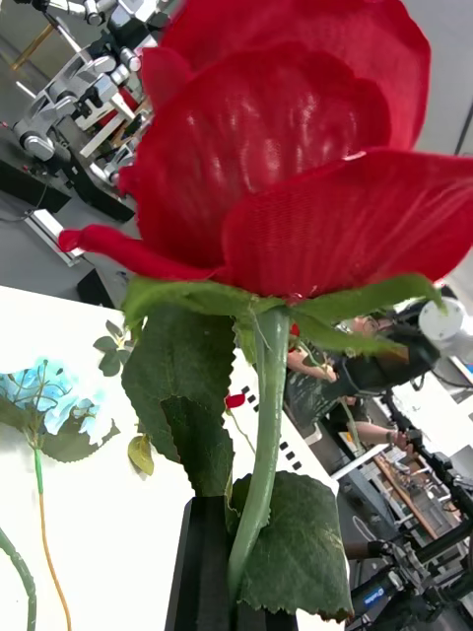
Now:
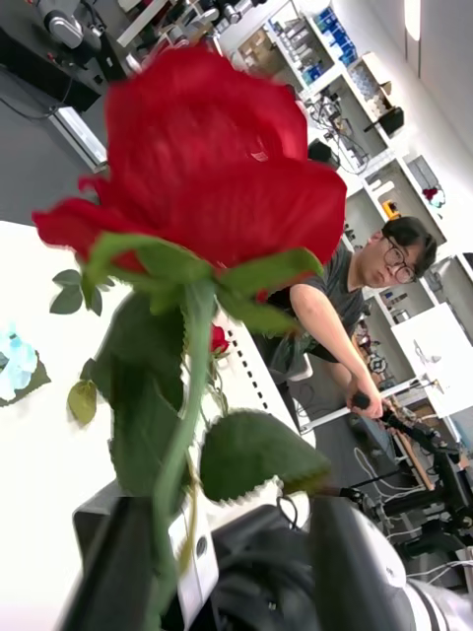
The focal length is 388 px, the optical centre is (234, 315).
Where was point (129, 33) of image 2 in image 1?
[89, 147]
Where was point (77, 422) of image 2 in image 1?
[140, 475]
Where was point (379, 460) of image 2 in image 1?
[379, 527]
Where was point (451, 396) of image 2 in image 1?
[440, 443]
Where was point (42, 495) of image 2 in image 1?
[128, 546]
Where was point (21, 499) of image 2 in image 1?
[111, 550]
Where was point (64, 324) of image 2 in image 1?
[111, 385]
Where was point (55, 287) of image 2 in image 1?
[97, 352]
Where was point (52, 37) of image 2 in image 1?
[26, 153]
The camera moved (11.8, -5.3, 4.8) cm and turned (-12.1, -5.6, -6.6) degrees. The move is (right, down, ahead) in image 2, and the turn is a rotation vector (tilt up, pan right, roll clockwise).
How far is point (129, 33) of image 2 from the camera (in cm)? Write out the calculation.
Same point in image 1: (89, 147)
Lens distortion: too large to triangulate
Estimated depth ≈ 372.9 cm
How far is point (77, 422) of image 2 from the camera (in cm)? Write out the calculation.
Same point in image 1: (140, 475)
Lens distortion: small
With the camera's turn undone = (140, 475) rotated by (12.1, 5.6, 6.6) degrees = (172, 375)
Shift in x = 172 - 77 = 95 px
Pixels from centre = 172 - 234 = -62 px
Depth = (focal length * move right - pixels from centre * move ahead) / shift = (388 * 11.8 - (-62) * 4.8) / 95 = (4578.4 - (-297.6)) / 95 = 4876 / 95 = 51.3 cm
